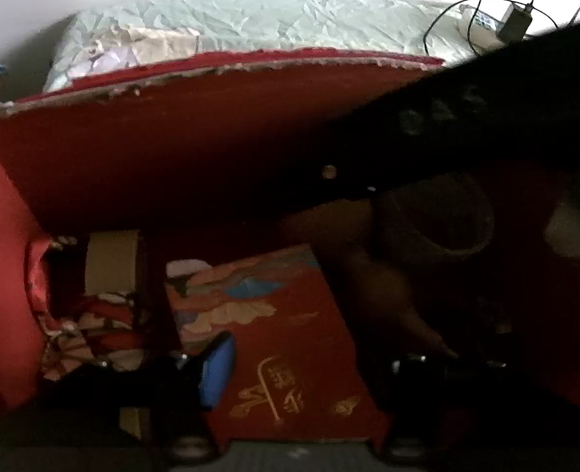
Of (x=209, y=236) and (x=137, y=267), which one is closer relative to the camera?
(x=137, y=267)

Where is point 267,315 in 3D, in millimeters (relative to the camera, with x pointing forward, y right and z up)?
(172, -11, -38)

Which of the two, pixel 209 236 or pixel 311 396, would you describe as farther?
pixel 209 236

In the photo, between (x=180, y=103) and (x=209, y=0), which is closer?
(x=180, y=103)

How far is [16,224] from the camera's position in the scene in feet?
0.486

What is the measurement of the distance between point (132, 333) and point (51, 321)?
45 mm

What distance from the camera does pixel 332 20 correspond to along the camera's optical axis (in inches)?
16.85

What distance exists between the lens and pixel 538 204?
18.4 centimetres

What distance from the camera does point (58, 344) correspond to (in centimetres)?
15.5

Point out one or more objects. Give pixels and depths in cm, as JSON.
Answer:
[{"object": "cardboard roll", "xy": [112, 258], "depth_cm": 18.5}, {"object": "dark round bowl", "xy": [438, 218], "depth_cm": 23.7}, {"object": "flat red gift box", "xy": [290, 327], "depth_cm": 17.0}, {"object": "brown gourd", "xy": [383, 278], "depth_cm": 20.8}]

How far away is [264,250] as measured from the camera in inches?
9.44

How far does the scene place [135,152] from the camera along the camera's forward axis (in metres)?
0.165

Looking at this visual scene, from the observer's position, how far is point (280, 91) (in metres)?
0.164

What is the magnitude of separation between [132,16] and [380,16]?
1.143 feet

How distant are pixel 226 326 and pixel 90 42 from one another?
375mm

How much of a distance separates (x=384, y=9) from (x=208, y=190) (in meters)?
0.463

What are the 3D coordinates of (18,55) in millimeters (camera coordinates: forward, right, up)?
(385, -408, 273)

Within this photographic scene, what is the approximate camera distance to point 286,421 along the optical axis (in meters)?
0.145
